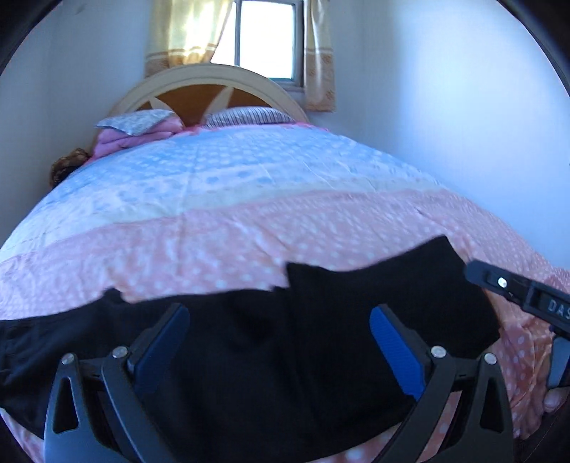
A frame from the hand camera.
what's the real distance pixel column 324, row 423 to pixel column 272, row 205 30.9 centimetres
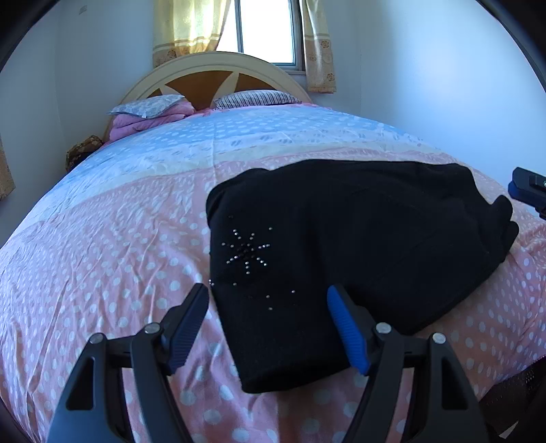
what's the real distance pixel column 338, row 115 to pixel column 209, row 368 110.2 centimetres
